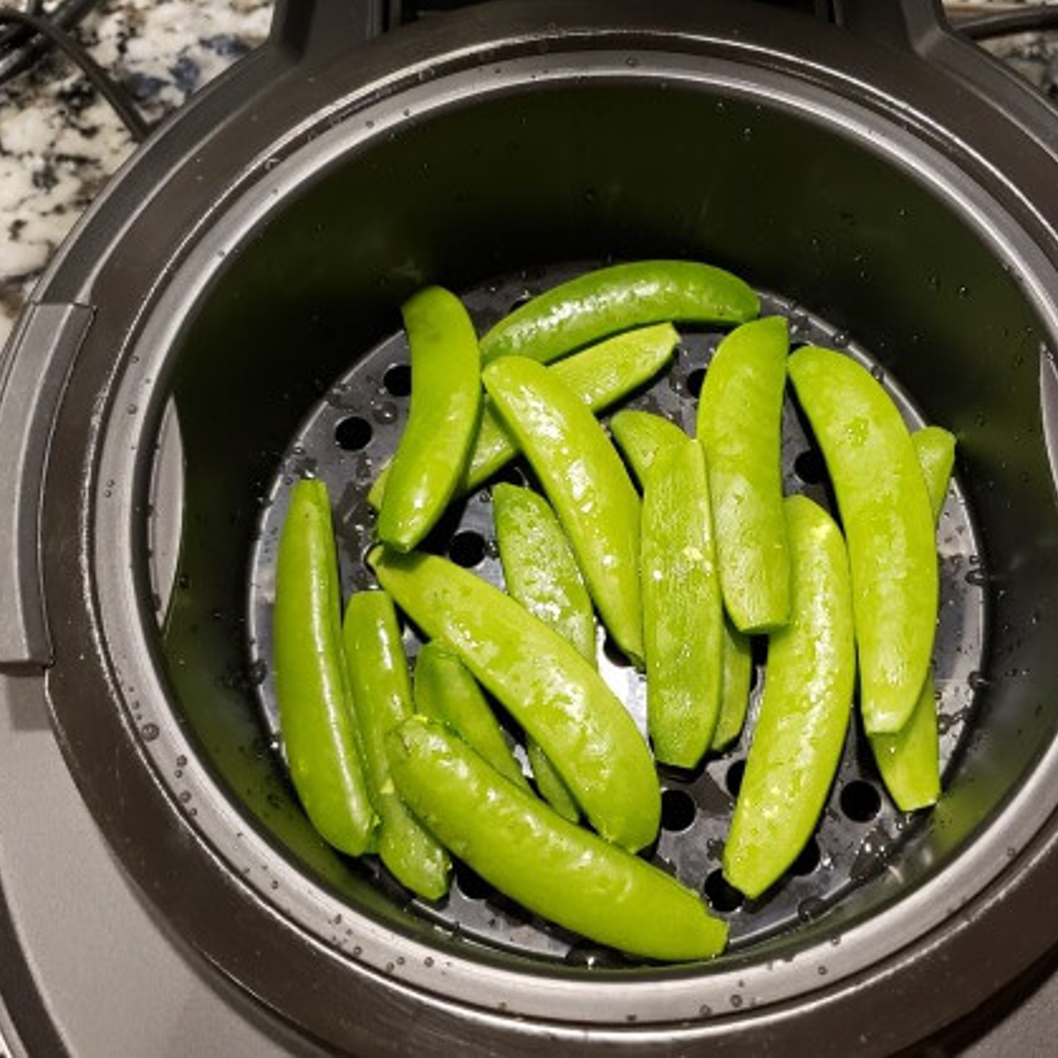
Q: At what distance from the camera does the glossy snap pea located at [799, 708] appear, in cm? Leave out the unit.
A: 41.7
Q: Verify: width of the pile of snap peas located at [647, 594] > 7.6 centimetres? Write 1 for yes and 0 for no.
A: 1
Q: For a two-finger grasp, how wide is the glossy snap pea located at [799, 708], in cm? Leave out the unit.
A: 1.9
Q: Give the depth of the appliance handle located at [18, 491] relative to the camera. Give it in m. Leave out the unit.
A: 0.379
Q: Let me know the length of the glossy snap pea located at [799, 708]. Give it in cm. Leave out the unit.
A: 8.4
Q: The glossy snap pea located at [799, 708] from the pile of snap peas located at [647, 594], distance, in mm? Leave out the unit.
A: 42
